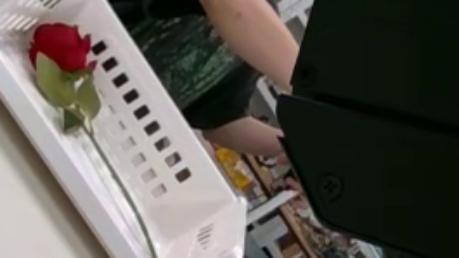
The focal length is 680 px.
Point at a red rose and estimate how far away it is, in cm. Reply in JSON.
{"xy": [66, 47], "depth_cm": 78.5}
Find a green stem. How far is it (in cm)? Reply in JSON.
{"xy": [87, 127], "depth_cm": 81.0}
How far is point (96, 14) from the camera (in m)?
0.873
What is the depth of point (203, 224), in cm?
88.4
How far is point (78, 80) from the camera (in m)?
0.795
